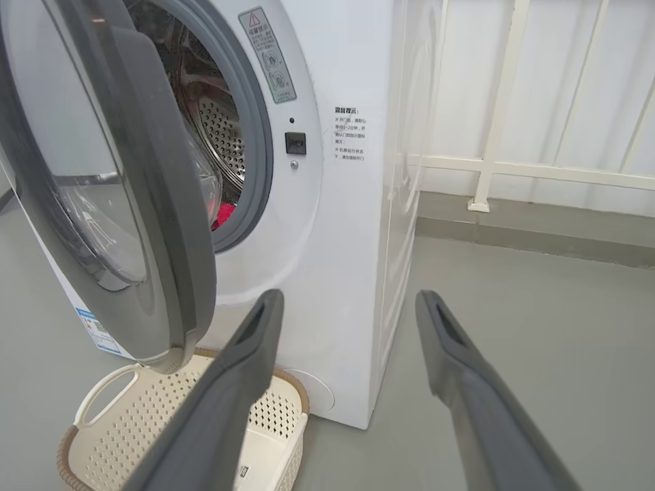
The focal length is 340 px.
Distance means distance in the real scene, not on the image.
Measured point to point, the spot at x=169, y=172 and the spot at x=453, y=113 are 42.1 inches apart.
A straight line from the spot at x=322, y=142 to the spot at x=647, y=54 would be 43.6 inches long.
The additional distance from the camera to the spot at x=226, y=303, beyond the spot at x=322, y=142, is 6.7 inches.
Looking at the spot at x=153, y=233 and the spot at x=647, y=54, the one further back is the spot at x=647, y=54.
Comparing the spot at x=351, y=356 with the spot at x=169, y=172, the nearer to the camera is the spot at x=169, y=172.
